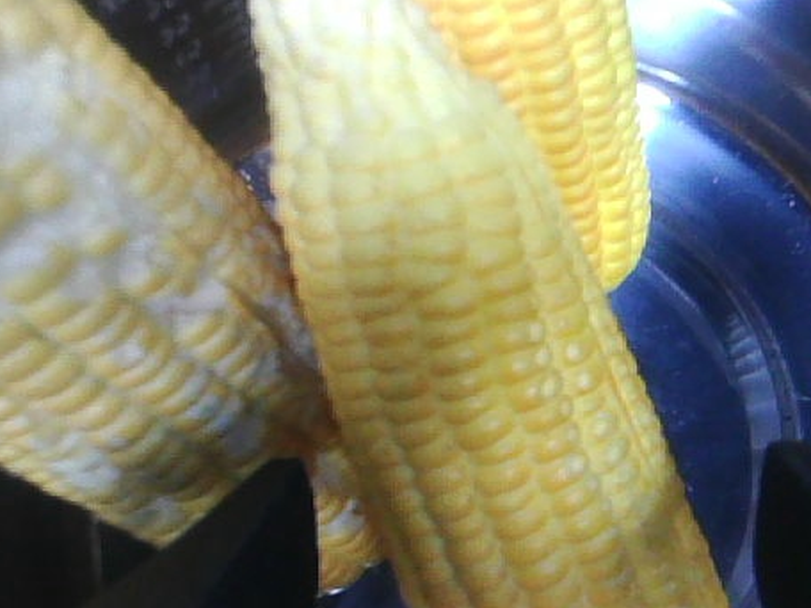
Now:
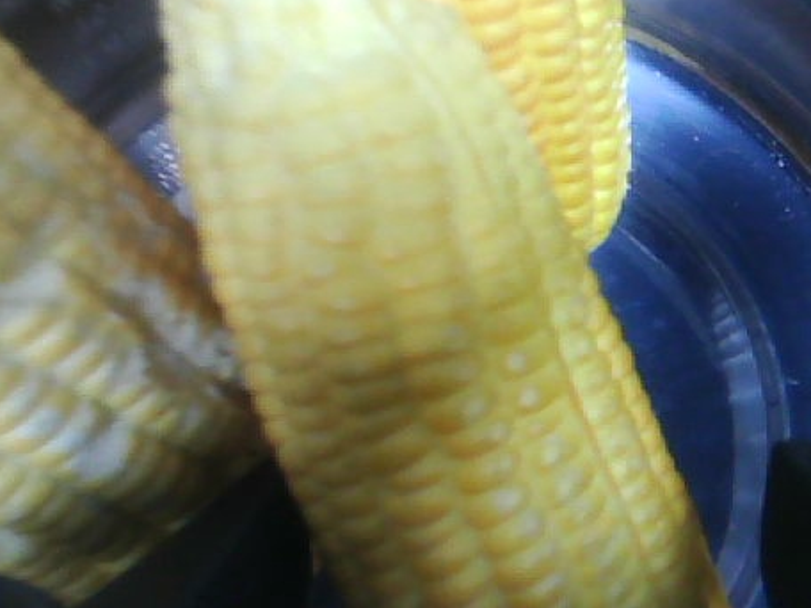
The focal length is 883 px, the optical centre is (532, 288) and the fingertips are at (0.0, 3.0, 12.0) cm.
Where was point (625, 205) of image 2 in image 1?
[649, 240]
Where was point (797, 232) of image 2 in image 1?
[807, 264]
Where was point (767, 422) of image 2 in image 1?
[781, 433]
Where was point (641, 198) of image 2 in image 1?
[666, 233]
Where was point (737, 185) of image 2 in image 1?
[752, 223]
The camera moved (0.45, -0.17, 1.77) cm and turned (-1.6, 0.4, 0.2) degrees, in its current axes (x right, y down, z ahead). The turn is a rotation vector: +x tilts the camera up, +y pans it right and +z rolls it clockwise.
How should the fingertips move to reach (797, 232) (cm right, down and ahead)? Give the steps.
Same point in image 1: (807, 264)
Lens distortion: small
With the camera's turn undone = (807, 264) rotated by (1.6, -0.4, -0.2) degrees = (800, 238)
Shift in y = 238 - 232 = 6 px, too small to triangulate
Depth by eye ~ 18.9 cm
Right of the camera = (x - centre x) * depth / focal length = (797 - 532) * 18.9 / 883 = 5.7 cm
Down from the camera = (y - centre y) * depth / focal length = (232 - 288) * 18.9 / 883 = -1.2 cm
Offset = (right, down, depth) - fingertips = (5.7, -1.2, 18.9) - (0.0, 3.0, 12.0) = (5.7, -4.2, 6.9) cm
Between the fingers? no
